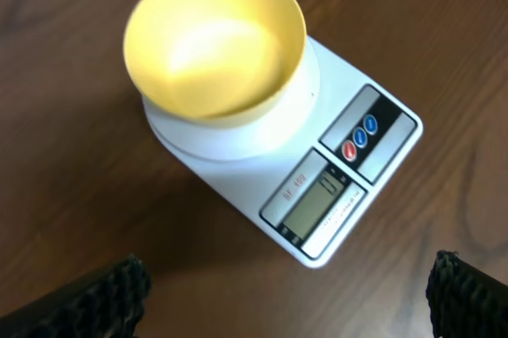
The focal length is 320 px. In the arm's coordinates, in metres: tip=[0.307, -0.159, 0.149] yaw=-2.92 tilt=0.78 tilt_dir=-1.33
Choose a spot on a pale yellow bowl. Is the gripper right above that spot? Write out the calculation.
Pale yellow bowl: at (215, 37)
Where the gripper would land: (293, 270)
Gap right in the image ≈ -0.061 m
Gap up in the image ≈ 0.175 m
Image right, in the arm's axes = (cos(yaw), sin(yaw)) = (cos(-2.92), sin(-2.92)) = (-0.976, -0.220)
Image up, in the arm's axes = (-sin(yaw), cos(yaw)) = (0.220, -0.976)
Move = gap right × image right + gap up × image up = -0.061 × (-0.976, -0.220) + 0.175 × (0.220, -0.976) = (0.098, -0.157) m
Target = tip + move = (0.307, -0.159) + (0.098, -0.157) = (0.405, -0.316) m
Length of the move = √(0.098² + (-0.157)²) = 0.185 m
Lined up (within 0.02 m)? 0.185 ≥ 0.02, so no
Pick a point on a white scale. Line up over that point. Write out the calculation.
White scale: at (300, 167)
Where the gripper would land: (293, 270)
Gap right in the image ≈ 0.006 m
Gap up in the image ≈ 0.077 m
Image right, in the arm's axes = (cos(yaw), sin(yaw)) = (cos(-2.92), sin(-2.92)) = (-0.976, -0.220)
Image up, in the arm's axes = (-sin(yaw), cos(yaw)) = (0.220, -0.976)
Move = gap right × image right + gap up × image up = 0.006 × (-0.976, -0.220) + 0.077 × (0.220, -0.976) = (0.011, -0.076) m
Target = tip + move = (0.307, -0.159) + (0.011, -0.076) = (0.318, -0.235) m
Length of the move = √(0.011² + (-0.076)²) = 0.077 m
Lined up already (within 0.02 m)? 0.077 ≥ 0.02, so no
